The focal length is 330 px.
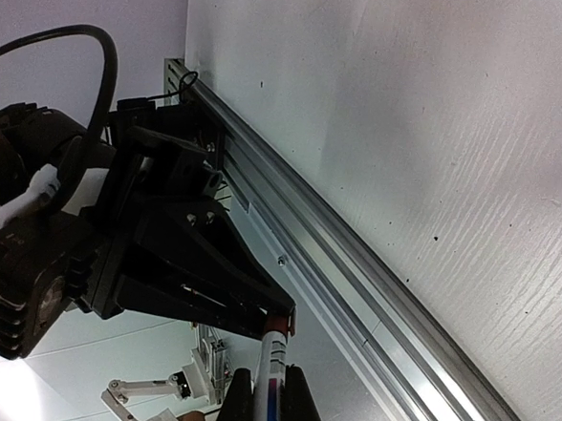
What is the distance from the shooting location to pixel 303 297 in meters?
0.315

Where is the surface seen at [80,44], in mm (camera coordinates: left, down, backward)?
(353, -298, -459)

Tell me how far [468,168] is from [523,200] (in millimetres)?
35

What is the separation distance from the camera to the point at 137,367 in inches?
70.05

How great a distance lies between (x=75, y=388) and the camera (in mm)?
1643

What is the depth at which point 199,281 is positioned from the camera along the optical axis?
0.480ft

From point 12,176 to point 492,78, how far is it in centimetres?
25.7

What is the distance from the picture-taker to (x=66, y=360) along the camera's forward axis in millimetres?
1443

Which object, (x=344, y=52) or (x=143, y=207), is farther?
(x=344, y=52)

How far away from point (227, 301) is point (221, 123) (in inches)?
12.68

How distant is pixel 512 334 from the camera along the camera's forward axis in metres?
0.143

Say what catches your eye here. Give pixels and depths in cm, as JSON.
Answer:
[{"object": "white barrel", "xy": [272, 366], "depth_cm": 10.0}]

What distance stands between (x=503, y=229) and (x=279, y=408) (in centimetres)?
14.1

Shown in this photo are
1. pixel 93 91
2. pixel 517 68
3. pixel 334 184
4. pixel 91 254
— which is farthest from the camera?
pixel 93 91

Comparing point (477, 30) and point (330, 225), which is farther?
point (330, 225)

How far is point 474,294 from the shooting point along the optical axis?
6.51 inches

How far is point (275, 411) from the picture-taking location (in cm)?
7.2

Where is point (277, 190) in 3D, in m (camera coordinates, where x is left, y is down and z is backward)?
(0.003, -0.020, -0.331)
